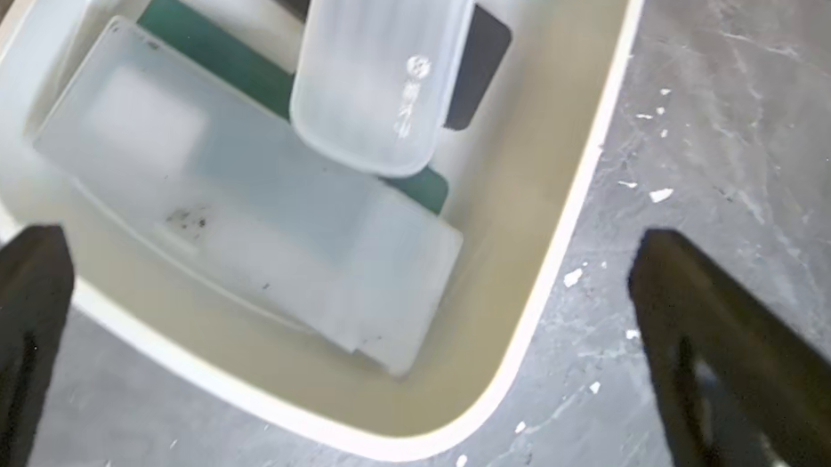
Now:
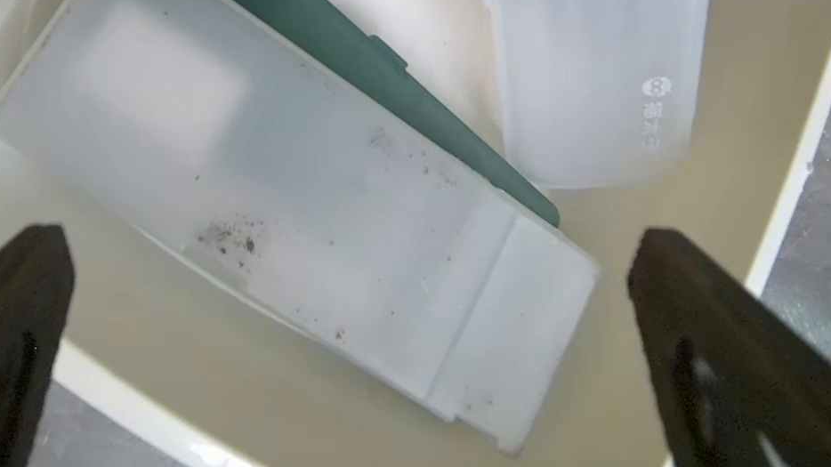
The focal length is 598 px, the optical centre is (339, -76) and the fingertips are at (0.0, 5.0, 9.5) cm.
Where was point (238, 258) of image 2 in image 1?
[194, 232]
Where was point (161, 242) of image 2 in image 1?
[139, 234]
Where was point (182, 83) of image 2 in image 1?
[161, 120]
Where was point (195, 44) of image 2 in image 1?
[169, 93]
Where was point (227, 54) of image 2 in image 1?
[191, 99]
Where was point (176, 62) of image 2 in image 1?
[156, 106]
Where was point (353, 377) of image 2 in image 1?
[282, 323]
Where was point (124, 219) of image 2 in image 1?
[119, 210]
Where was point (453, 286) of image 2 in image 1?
[349, 251]
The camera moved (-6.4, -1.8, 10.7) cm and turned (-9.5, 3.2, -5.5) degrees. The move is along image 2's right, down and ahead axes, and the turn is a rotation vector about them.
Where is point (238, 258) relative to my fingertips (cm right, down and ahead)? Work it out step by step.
Match in image 1: (194, 232)
Lens distortion: small
With the camera's turn undone = (194, 232) rotated by (9.5, -3.2, 5.5) degrees = (146, 104)
Parallax in y = 104 − 258 = -154 px
Pixels from centre = 104 − (-76) = 180 px
Depth = (focal length × move down − pixels from centre × move ahead) / parallax = (598 × (-1.8) − 180 × 10.7) / (-154) = (-1076.4 − 1926) / (-154) = -3002.4 / (-154) = 19.5 cm
Right of the camera ≈ -3.3 cm
Down from the camera ≈ 10.2 cm
From the fingertips = (right, down, depth) − fingertips = (-3.3, 10.2, 19.5) − (0.0, 5.0, 9.5) = (-3.3, 5.2, 10.0) cm
Is that point where the fingertips would close? no
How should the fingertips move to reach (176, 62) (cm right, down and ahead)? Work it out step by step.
Match in image 1: (156, 106)
Lens distortion: small, but non-square pixels can throw off triangulation
Estimated depth ≈ 19.4 cm
Right of the camera ≈ -5.3 cm
Down from the camera ≈ 4.2 cm
From the fingertips = (right, down, depth) − fingertips = (-5.3, 4.2, 19.4) − (0.0, 5.0, 9.5) = (-5.3, -0.8, 9.9) cm
Is that point where the fingertips would close? no
